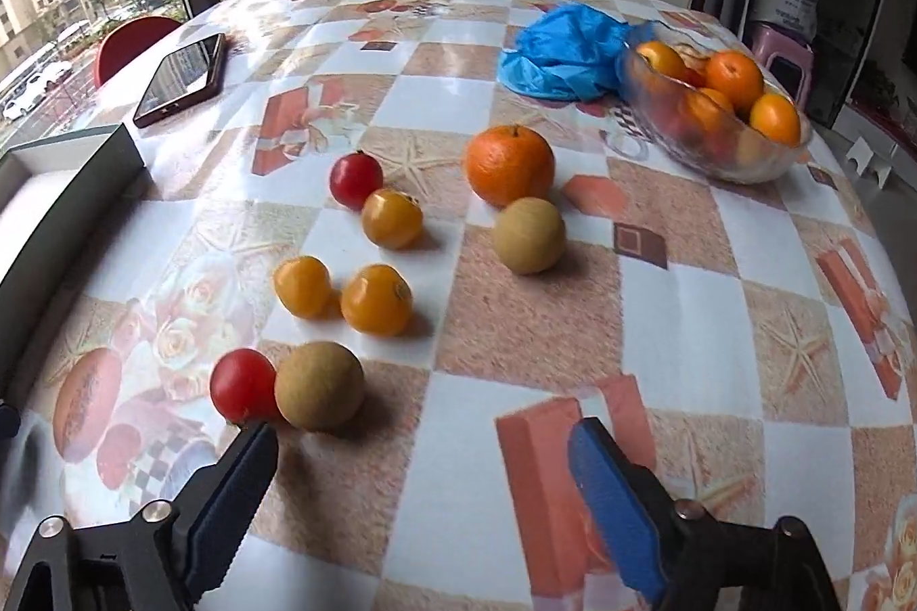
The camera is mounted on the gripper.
Question: From the camera's angle, does the tan round fruit at column 527, row 235 head right if it's pushed away from the red fruit at column 358, row 174?
(a) yes
(b) no
Answer: a

Question: If this photo were rotated 90 degrees counterclockwise, would the red fruit at column 358, row 174 end up below or above the tan round fruit at column 527, row 235?
(a) above
(b) below
Answer: b

